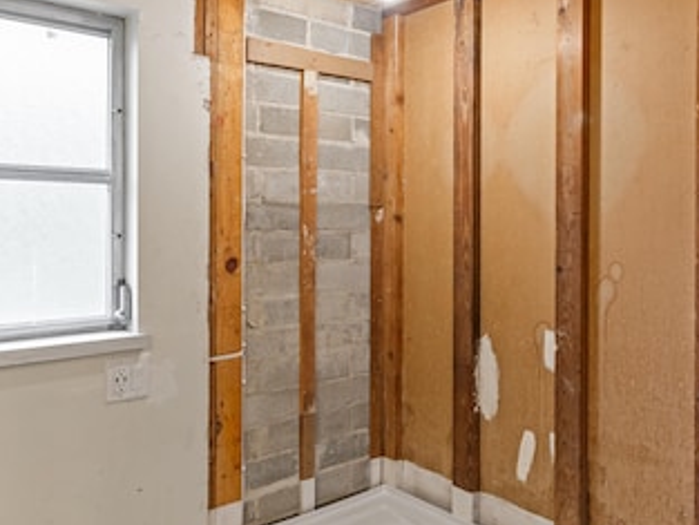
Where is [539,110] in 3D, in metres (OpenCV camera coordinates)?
(0.60, -0.48, 2.06)

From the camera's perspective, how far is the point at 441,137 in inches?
94.1

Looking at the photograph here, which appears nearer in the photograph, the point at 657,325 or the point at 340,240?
the point at 657,325

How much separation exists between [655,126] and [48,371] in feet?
5.84

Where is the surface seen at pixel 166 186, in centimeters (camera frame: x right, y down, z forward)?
(-55, -23, 201)

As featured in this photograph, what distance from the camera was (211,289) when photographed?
2.12m

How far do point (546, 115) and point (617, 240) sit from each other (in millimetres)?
457

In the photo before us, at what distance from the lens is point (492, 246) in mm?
2243

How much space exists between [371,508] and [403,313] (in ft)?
2.36

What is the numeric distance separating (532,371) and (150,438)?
1197 mm

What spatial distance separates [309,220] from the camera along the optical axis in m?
2.35

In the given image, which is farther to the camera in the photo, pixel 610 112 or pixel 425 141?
pixel 425 141

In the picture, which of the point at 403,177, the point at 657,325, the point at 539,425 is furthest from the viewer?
the point at 403,177

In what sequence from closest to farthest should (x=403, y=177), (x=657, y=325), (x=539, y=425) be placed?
1. (x=657, y=325)
2. (x=539, y=425)
3. (x=403, y=177)

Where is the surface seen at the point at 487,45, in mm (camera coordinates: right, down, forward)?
(472, -736, 2211)

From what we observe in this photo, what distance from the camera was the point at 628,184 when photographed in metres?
1.84

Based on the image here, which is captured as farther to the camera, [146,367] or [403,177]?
[403,177]

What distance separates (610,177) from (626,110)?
0.19 meters

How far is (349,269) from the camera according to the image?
2484 mm

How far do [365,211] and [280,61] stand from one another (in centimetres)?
63

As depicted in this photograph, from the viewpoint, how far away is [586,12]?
189 centimetres

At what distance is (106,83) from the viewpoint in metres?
2.02

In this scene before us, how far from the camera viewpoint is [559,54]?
6.44ft
